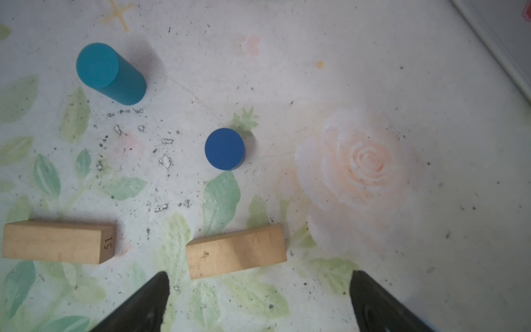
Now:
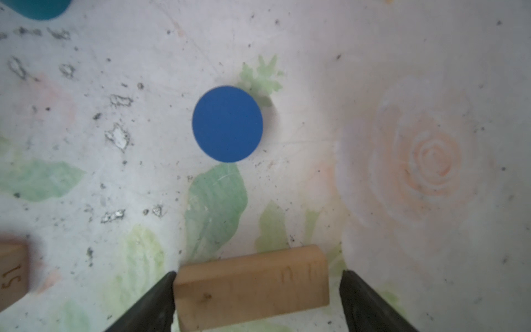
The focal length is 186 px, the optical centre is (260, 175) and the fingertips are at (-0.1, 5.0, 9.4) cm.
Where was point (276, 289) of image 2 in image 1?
[249, 249]
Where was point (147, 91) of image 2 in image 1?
[181, 134]
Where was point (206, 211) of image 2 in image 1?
[215, 203]
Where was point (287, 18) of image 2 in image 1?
[258, 85]
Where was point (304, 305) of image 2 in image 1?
[269, 261]
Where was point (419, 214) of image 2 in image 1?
[365, 200]
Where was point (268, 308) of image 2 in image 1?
[245, 262]
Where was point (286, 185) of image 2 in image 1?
[264, 183]
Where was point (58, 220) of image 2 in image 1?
[132, 211]
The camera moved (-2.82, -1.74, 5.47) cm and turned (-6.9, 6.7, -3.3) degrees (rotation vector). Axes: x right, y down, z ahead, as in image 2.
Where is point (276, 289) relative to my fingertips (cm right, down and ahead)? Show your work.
Same point in image 1: (249, 249)
Lens distortion: small
Corrected for the turn = (249, 249) rotated by (6.9, -6.7, 3.3) degrees = (224, 224)
Parallax in y = 224 - 289 = -65 px
Pixels from centre = 224 - 175 = 49 px
Depth = (focal length · move down - pixels from centre · move ahead) / parallax = (186 · (-1.74) - 49 · 5.47) / (-65) = (-323.64 - 268.03) / (-65) = -591.67 / (-65) = 9.1 cm
Right of the camera ≈ 0.8 cm
Down from the camera ≈ 5.2 cm
Offset = (right, down, depth) - fingertips = (0.8, 5.2, 9.1) - (-0.1, 5.0, 9.4) = (0.9, 0.2, -0.3) cm
Would closing now pinch that exact spot? yes
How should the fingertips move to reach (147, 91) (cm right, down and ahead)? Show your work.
Same point in image 1: (181, 134)
Lens distortion: small, but non-square pixels can throw off triangulation
Depth by eye ≈ 8.8 cm
Right of the camera ≈ -5.3 cm
Down from the camera ≈ -3.7 cm
Offset = (right, down, depth) - fingertips = (-5.3, -3.7, 8.8) - (-0.1, 5.0, 9.4) = (-5.2, -8.7, -0.6) cm
Would closing now pinch that exact spot? no
